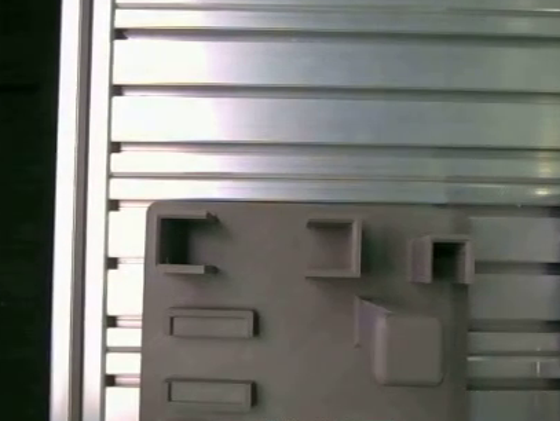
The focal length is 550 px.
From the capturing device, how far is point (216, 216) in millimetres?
370

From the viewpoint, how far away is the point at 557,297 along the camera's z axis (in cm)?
36.4

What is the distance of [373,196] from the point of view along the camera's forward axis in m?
0.38

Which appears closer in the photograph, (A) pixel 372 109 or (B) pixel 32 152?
(A) pixel 372 109

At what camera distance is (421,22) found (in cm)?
38.6

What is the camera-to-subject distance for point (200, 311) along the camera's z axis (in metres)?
0.35

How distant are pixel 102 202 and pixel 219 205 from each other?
8.0 centimetres

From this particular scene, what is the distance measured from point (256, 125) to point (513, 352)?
0.24 m

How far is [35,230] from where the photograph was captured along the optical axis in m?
1.23

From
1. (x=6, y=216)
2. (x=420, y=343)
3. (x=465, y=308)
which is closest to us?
(x=420, y=343)

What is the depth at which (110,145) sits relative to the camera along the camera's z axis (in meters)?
0.38

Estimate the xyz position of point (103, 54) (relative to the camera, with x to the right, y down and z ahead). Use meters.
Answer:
(-0.122, -0.108, 0.388)

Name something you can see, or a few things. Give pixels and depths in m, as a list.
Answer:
- slatted metal tabletop (409,76): 0.382 m
- grey fixture block (299,339): 0.358 m

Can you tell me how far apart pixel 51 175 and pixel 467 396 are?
1.11m

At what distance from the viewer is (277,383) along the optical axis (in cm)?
35.6

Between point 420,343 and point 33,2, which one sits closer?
point 420,343

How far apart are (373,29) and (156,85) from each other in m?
0.16

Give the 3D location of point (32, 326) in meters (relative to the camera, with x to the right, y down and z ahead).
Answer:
(-0.549, 0.259, 1.205)
